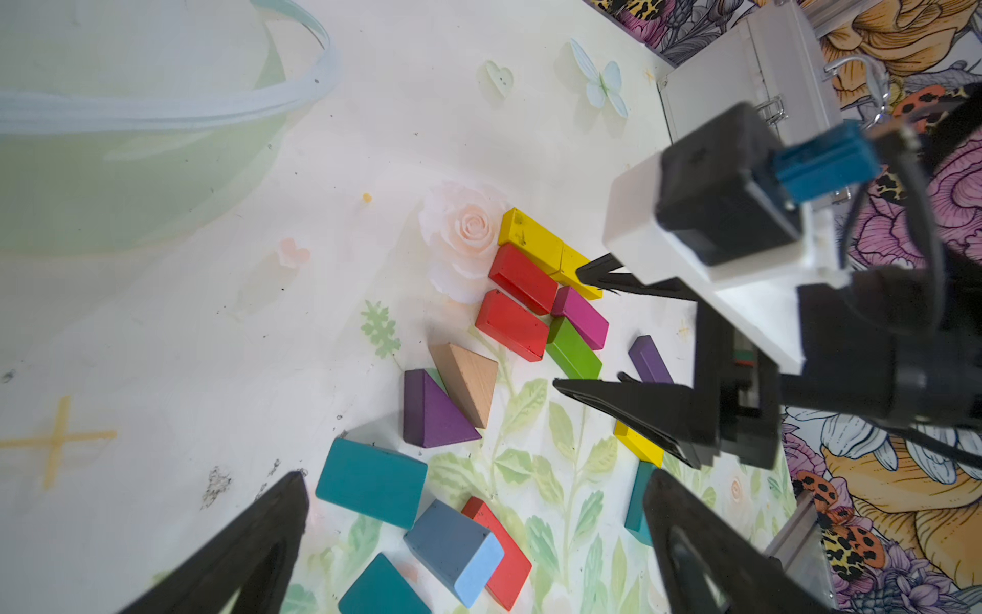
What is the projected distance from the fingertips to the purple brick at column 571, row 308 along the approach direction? around 20.9cm
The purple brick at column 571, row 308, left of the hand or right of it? right
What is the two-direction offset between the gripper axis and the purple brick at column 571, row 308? 8.1cm right / 5.9cm down
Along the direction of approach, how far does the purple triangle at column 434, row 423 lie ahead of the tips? around 8.6cm
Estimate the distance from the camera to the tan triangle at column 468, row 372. around 22.1cm
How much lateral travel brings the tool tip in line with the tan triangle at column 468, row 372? 0.8cm left
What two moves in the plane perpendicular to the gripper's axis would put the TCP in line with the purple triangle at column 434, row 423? 2.7cm left / 6.4cm down
